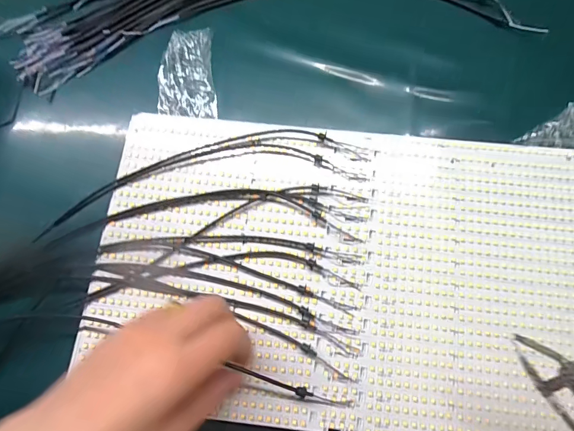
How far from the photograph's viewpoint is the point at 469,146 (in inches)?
13.57

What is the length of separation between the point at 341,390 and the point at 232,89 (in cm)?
28.6

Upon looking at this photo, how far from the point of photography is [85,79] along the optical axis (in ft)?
1.228

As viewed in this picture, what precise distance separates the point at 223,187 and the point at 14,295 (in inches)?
7.85

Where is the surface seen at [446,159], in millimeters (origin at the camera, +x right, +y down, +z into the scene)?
(141, -50, 320)

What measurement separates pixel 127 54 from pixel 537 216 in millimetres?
417

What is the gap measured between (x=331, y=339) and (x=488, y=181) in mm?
191

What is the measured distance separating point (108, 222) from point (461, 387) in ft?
1.039

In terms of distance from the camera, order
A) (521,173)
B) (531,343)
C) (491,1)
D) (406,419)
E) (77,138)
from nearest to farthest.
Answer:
(531,343), (406,419), (521,173), (491,1), (77,138)

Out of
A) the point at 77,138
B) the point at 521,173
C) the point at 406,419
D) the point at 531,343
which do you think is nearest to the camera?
the point at 531,343

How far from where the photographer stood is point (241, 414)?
0.291 metres

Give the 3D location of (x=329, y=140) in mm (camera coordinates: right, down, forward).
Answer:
(38, -67, 322)

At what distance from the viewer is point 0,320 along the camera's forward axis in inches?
12.68

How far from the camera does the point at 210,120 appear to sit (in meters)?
0.356

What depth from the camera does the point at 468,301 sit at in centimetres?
29.7

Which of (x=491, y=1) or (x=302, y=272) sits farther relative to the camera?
(x=491, y=1)

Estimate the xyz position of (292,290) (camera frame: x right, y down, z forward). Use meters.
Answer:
(0.005, 0.060, 0.306)

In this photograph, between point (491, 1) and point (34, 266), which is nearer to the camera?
point (34, 266)

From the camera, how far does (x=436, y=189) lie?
1.035 ft

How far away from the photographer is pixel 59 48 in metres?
0.374

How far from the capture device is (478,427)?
28.1cm

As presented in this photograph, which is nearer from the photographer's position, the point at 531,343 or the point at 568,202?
the point at 531,343

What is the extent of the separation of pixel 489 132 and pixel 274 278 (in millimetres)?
255
